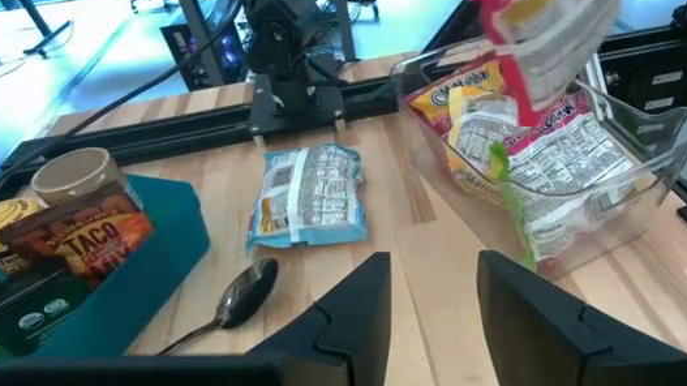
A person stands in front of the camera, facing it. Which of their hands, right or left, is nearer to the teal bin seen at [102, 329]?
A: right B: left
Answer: A
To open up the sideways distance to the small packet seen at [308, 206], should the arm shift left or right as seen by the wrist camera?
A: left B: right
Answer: B
